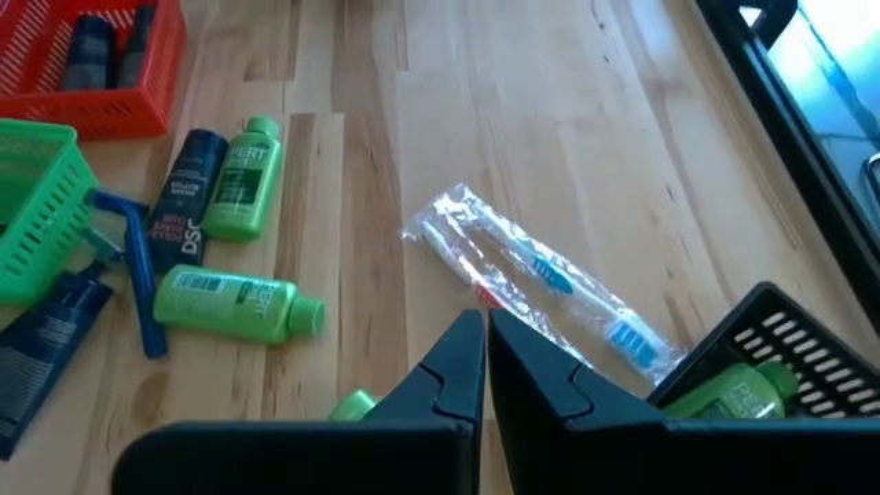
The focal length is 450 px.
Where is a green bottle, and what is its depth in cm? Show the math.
Location: (242, 307)
Edge pixels: (158, 291), (322, 320)
Apparent span = √((322 − 158)² + (320 − 291)²) = 167 px
Physical span ≈ 9.9 cm
Distance from the camera = focal length × physical span / apparent span = 450 × 9.9 / 167 = 26.7 cm
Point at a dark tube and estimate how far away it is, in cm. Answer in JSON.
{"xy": [41, 338], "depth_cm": 25.1}
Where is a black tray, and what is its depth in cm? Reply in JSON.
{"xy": [767, 330], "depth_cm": 26.5}
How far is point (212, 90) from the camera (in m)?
0.373
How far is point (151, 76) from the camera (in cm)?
31.5
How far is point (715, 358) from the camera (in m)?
0.273
